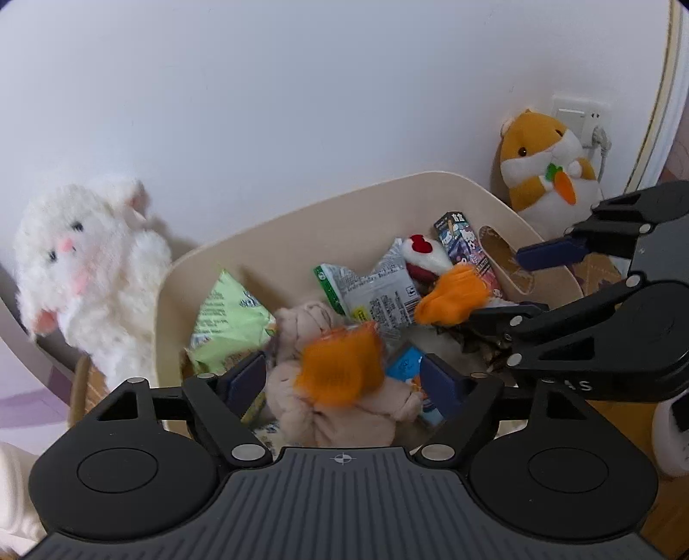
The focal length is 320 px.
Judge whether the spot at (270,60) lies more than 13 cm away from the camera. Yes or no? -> Yes
